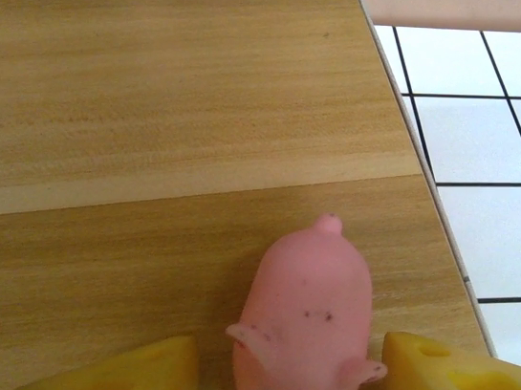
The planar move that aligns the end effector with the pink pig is 0.2 centimeters to the right and 1.7 centimeters up.
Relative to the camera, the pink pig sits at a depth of 7.6 centimeters.
